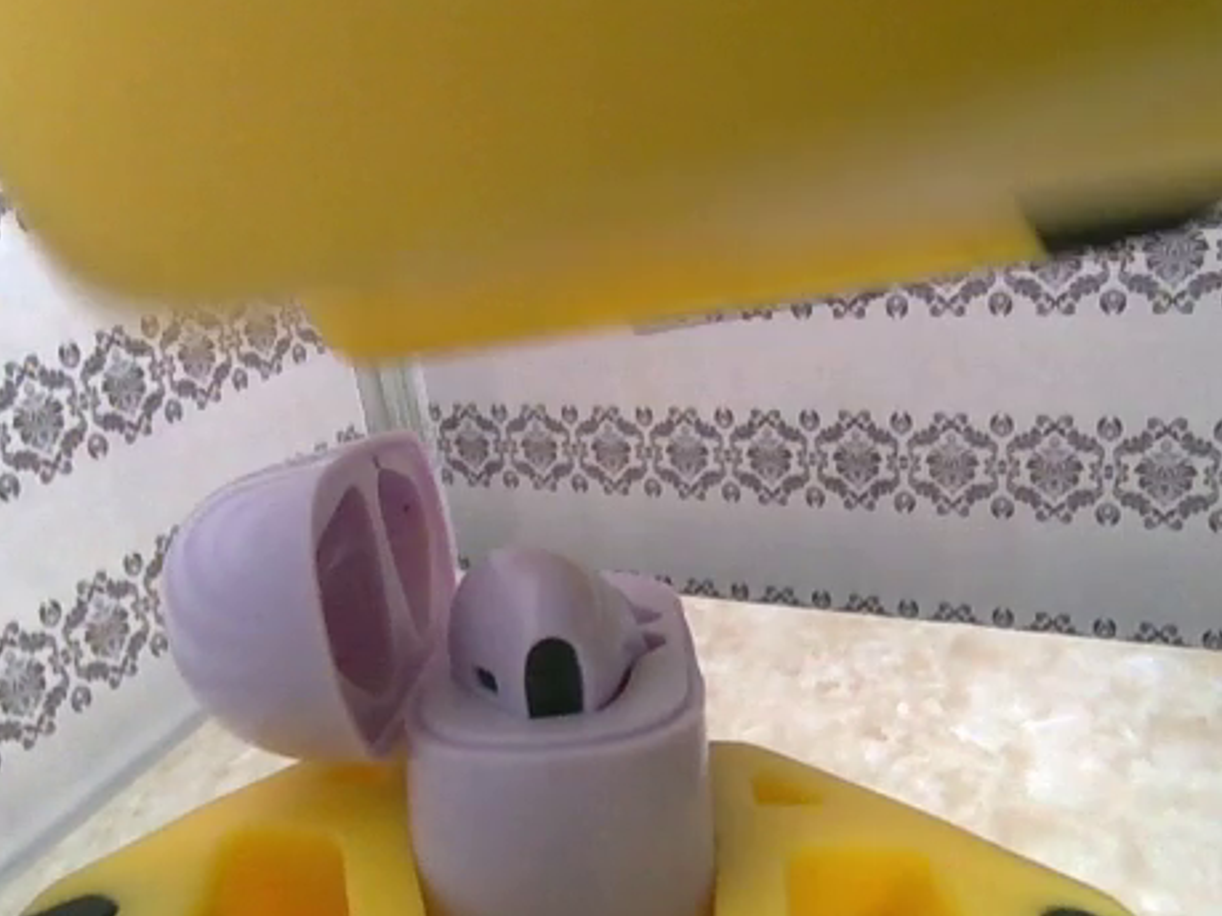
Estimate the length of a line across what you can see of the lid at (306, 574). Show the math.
Actual span ≈ 2.0 cm
Endpoints: (280, 468), (353, 757)
Span in the image = √((353 - 280)² + (757 - 468)²) = 298 px
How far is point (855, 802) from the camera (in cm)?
7.4
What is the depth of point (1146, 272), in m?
0.575
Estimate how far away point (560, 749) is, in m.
0.061
